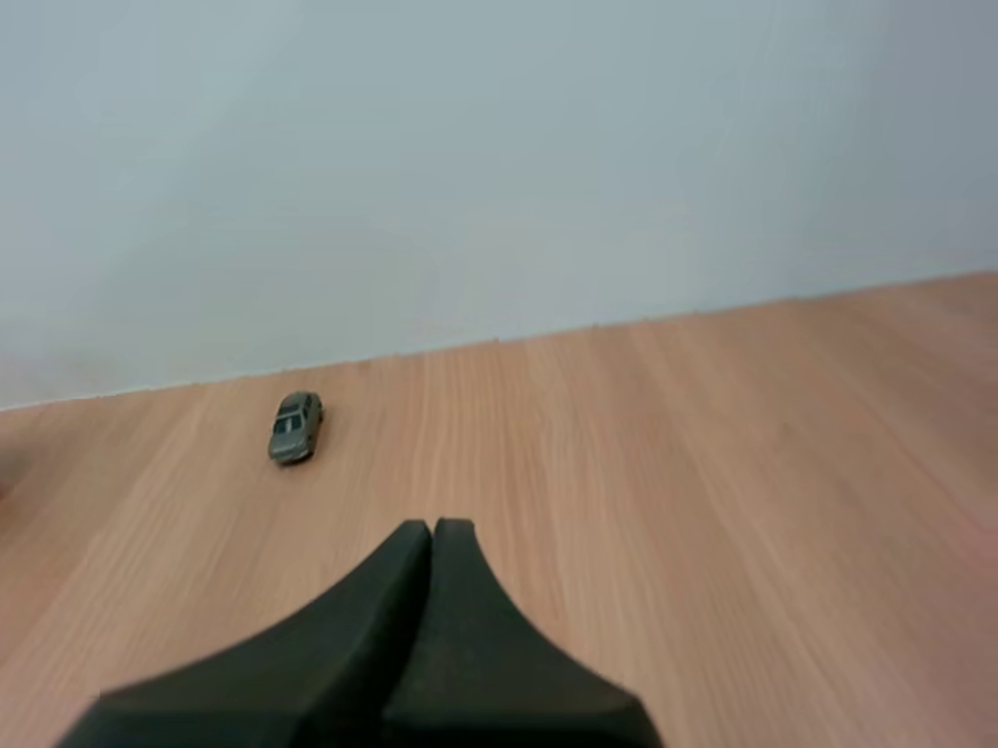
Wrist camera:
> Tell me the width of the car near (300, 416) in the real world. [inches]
1.1 in
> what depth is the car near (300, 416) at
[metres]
0.401 m
